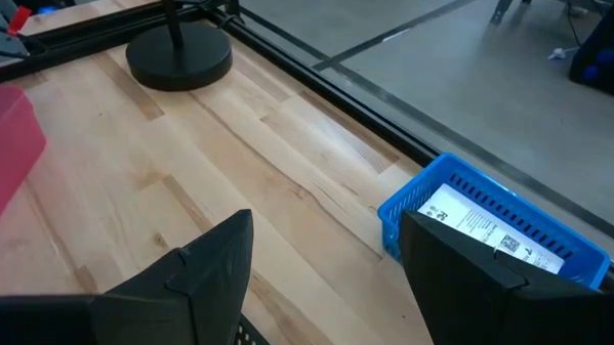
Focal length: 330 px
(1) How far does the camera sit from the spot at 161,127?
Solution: 0.42 m
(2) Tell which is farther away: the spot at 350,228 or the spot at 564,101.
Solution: The spot at 564,101
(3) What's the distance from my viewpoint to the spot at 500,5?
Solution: 2.67 m
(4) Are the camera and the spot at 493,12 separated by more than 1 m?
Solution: Yes
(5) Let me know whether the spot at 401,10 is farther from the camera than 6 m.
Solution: No
